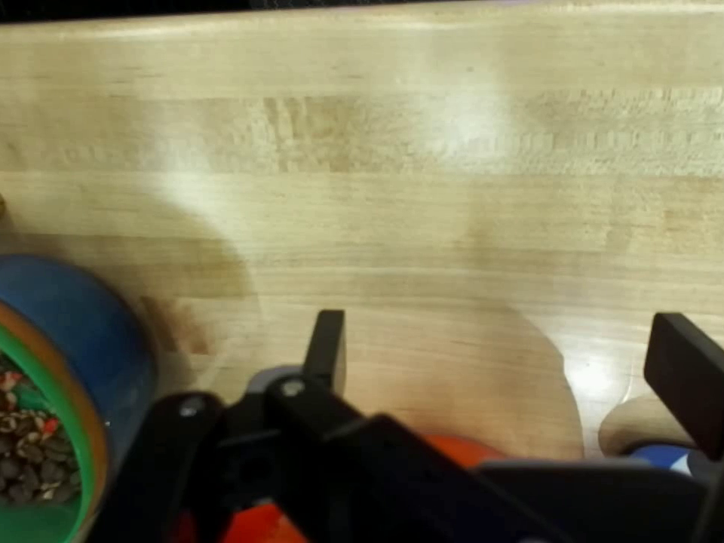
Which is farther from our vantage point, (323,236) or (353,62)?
(323,236)

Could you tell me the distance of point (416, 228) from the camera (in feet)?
0.648

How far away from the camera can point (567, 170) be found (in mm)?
176

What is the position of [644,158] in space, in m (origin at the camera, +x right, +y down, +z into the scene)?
(0.089, -0.036, 0.169)

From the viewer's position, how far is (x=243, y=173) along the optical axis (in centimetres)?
20.8

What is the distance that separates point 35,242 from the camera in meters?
0.244

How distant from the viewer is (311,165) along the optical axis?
0.654 ft

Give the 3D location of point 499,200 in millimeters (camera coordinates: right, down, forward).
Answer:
(47, -24, 186)

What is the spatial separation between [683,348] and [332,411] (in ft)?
0.305

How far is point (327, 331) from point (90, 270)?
14.8cm

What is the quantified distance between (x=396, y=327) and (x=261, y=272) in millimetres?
57

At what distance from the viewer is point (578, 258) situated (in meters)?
0.186

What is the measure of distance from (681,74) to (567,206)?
0.164ft

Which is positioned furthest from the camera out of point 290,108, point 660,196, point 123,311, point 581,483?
point 123,311

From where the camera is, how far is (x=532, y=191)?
0.182 metres

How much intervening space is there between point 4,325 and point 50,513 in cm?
9.8

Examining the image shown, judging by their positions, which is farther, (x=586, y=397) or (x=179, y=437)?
(x=586, y=397)

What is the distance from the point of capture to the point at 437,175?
188 mm

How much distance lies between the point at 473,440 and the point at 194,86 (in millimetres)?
172

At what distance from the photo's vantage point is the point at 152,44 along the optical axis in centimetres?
19.9

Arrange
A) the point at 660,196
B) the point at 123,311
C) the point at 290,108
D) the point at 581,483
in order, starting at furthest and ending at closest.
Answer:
1. the point at 123,311
2. the point at 290,108
3. the point at 660,196
4. the point at 581,483

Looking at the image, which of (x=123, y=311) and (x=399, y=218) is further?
(x=123, y=311)

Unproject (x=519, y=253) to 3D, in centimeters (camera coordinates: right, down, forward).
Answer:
(5.5, -0.6, 19.1)
